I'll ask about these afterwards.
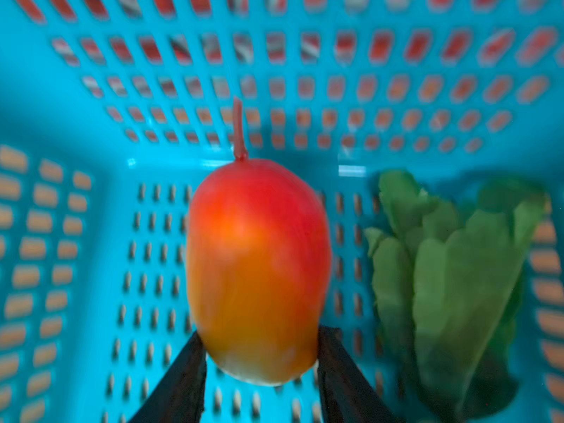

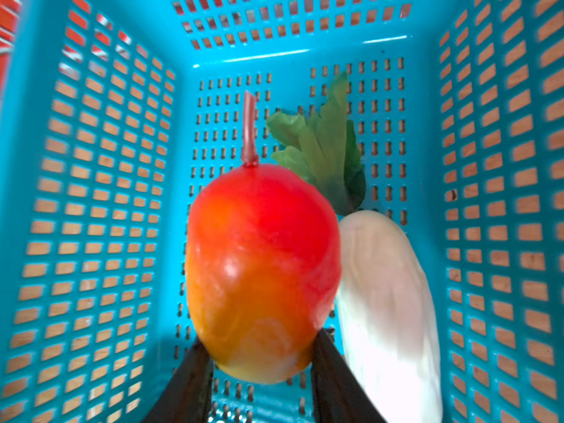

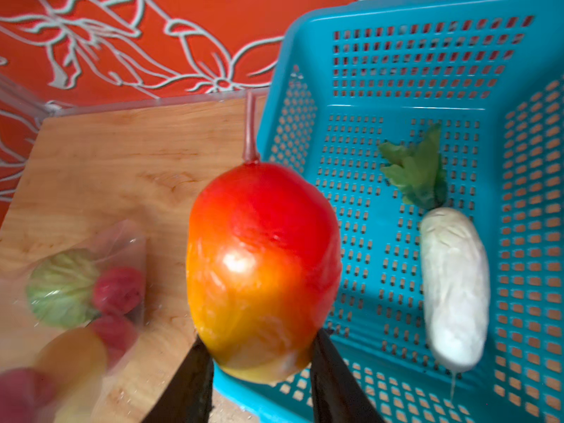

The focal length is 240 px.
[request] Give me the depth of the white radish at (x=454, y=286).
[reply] It's 21.4cm away.
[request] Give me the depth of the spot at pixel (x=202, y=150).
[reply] Looks like 37.9cm.
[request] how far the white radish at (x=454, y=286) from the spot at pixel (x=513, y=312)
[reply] I get 5.5cm.
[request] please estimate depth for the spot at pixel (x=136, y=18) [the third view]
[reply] 30.9cm from the camera.
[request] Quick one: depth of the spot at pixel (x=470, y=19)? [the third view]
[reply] Somewhere near 22.5cm.
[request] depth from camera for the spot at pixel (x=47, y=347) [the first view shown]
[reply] I'd say 9.9cm.
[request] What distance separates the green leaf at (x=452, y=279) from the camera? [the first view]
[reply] The camera is 9.8cm from the green leaf at (x=452, y=279).
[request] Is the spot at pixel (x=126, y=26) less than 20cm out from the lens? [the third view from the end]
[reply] Yep
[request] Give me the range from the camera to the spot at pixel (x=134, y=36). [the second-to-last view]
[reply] It's roughly 16.2cm from the lens.
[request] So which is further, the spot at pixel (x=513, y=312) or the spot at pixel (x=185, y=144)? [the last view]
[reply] I think the spot at pixel (x=185, y=144).
